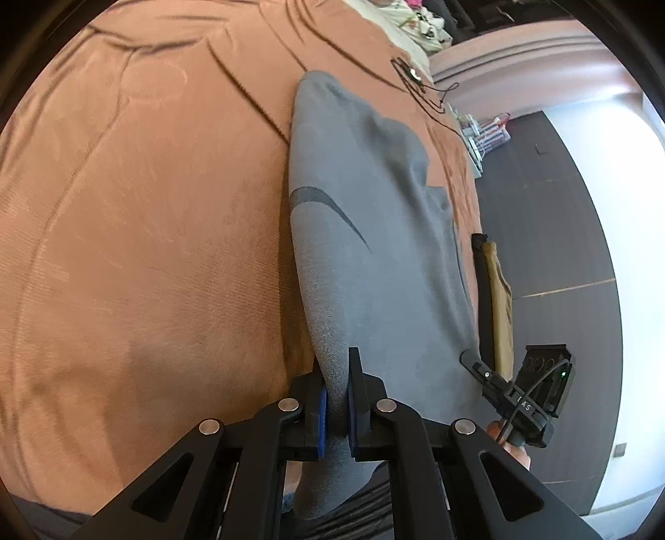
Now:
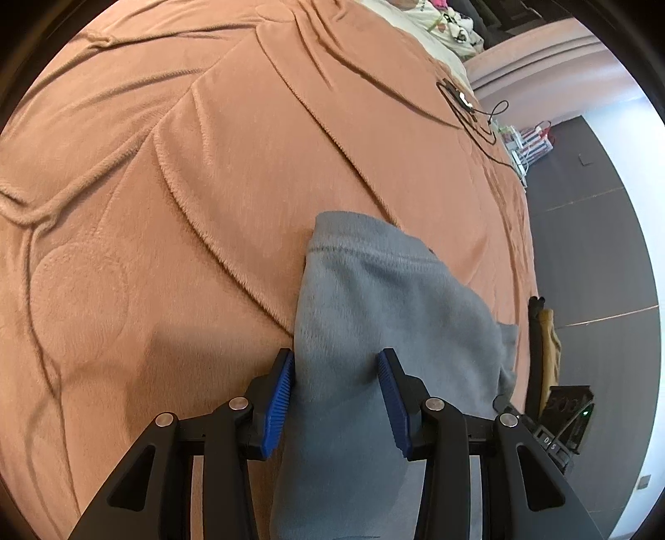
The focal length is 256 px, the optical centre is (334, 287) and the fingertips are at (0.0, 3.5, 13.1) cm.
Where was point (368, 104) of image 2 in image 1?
[329, 58]
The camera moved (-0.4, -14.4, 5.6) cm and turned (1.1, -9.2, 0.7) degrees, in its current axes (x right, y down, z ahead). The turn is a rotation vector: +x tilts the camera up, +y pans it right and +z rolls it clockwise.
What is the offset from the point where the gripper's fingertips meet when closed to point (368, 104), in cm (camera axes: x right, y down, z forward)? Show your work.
In image 1: (329, 58)
Lens distortion: too large to triangulate
Estimated depth: about 21.3 cm
Right of the camera: about 3.5 cm
Down from the camera: about -19.0 cm
Offset = (right, down, depth) - fingertips = (3.5, -19.0, 21.3) - (0.0, 3.5, 13.1) = (3.5, -22.5, 8.2) cm
Is that point where the fingertips would close? no
